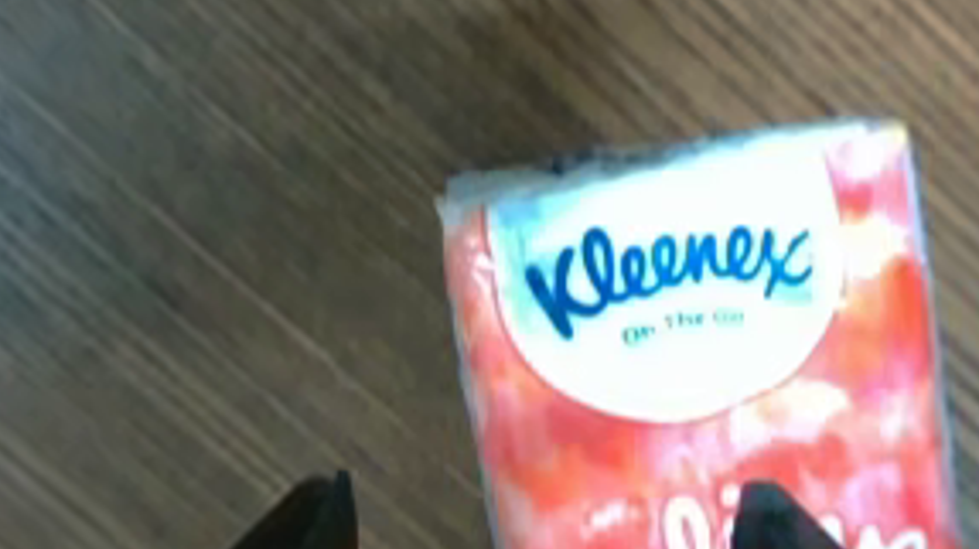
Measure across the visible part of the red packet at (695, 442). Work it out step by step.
Real span: about 4.8 cm
Opposite edges: (484, 475), (939, 406)
Apparent span = sqrt((939 - 484)^2 + (475 - 406)^2) = 460 px
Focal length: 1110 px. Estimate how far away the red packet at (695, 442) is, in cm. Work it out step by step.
Distance = focal length * real span / apparent span = 1110 * 4.8 / 460 = 11.6 cm
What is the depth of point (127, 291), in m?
0.141
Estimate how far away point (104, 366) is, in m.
0.141
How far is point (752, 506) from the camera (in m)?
0.084
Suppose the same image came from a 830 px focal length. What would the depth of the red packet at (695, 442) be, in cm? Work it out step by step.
Distance = focal length * real span / apparent span = 830 * 4.8 / 460 = 8.7 cm
